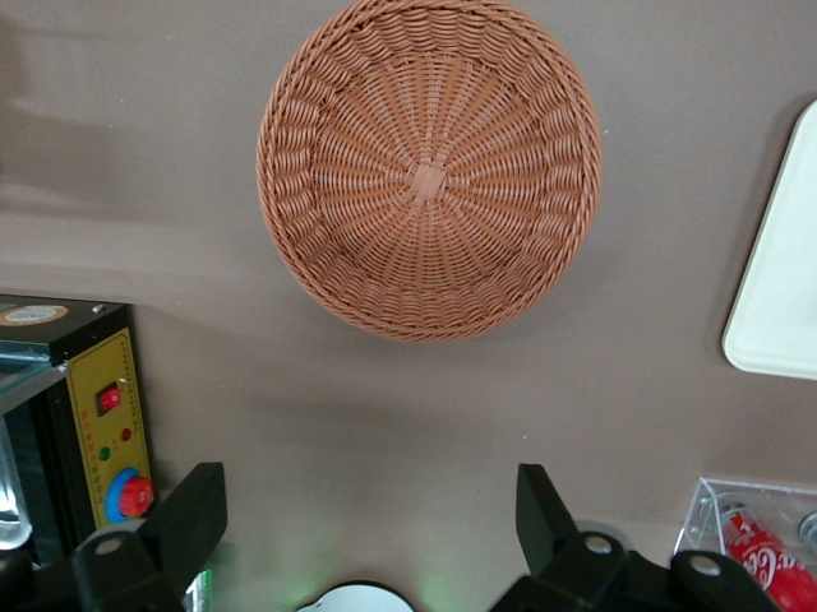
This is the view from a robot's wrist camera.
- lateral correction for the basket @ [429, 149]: right
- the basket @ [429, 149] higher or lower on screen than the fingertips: higher
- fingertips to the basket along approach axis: 324 millimeters
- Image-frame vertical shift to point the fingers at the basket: up
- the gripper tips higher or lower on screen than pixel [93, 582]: higher
